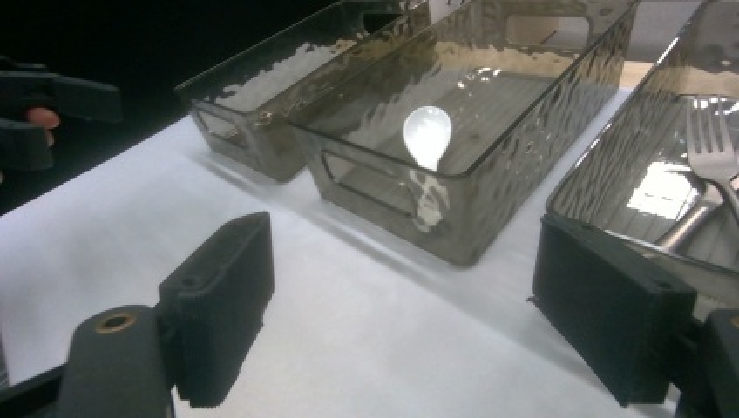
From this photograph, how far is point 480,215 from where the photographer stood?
22.0 cm

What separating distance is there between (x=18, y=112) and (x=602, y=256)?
0.331 meters

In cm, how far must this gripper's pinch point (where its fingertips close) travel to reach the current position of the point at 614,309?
5.7

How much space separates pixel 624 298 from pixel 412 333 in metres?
0.161

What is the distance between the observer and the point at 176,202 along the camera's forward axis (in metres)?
0.374

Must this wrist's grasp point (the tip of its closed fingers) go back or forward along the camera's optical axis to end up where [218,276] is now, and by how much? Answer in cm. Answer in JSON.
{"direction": "back", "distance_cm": 4.5}

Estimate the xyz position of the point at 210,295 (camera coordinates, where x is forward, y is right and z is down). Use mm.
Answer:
(63, -27, 14)

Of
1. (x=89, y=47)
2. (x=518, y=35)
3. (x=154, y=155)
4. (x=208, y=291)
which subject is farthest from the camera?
(x=89, y=47)

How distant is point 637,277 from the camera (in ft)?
0.219

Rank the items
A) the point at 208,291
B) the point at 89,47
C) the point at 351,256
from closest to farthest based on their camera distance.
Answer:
the point at 208,291 < the point at 351,256 < the point at 89,47

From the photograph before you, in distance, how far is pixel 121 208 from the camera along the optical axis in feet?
1.280

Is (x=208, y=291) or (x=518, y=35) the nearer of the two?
(x=208, y=291)

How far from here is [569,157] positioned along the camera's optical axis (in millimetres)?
294

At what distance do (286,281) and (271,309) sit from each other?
23mm

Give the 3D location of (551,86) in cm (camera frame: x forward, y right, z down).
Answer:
(23.5, 11.4, -7.7)

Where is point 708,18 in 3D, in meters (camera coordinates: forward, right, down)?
(0.279, 0.250, -0.141)

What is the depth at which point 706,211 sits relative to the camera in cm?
22.6

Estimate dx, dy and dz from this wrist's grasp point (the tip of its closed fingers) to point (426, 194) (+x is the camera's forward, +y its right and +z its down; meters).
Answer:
(0.101, 0.023, -0.015)

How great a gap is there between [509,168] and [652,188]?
11.1 cm

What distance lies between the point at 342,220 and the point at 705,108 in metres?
0.301

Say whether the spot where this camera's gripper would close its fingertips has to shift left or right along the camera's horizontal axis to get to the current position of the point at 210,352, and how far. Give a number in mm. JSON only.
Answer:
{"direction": "left", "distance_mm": 36}

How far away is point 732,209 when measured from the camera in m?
0.225

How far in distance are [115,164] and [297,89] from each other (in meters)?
0.291

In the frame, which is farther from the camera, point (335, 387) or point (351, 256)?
point (351, 256)

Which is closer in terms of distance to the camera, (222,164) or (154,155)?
(222,164)

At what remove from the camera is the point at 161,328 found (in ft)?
0.209

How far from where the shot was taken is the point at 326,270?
0.267m
